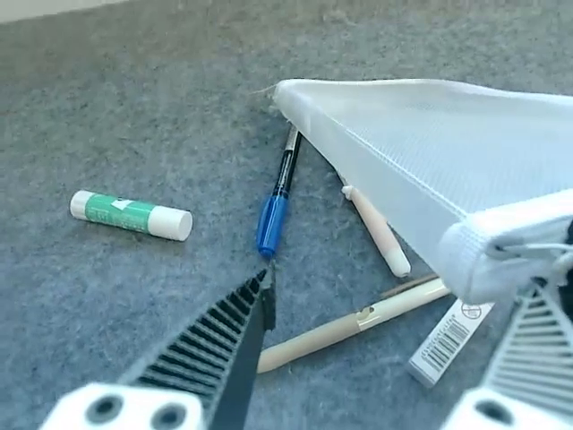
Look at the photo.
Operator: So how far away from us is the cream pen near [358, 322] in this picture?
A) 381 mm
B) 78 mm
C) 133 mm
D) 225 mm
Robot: D) 225 mm
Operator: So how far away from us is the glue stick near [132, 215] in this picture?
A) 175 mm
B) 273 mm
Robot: B) 273 mm
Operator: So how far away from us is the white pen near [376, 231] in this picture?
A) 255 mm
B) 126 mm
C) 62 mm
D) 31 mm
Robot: A) 255 mm
